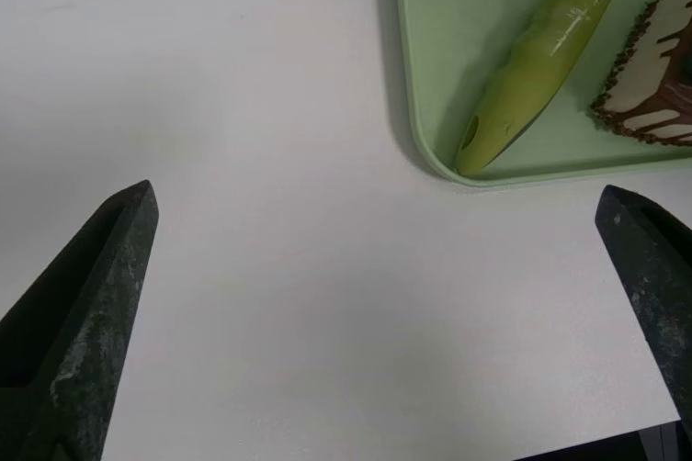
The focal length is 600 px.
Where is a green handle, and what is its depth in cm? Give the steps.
Pixel: (524, 86)
Edge pixels: (511, 54), (561, 87)
Span in pixels = √((561 - 511)² + (87 - 54)²) = 60 px
True span ≈ 2.8 cm
Depth = focal length × true span / span in pixels = 600 × 2.8 / 60 = 28.0 cm
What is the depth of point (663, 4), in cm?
30.1
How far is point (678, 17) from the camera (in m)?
0.280
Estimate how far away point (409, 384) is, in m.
0.288
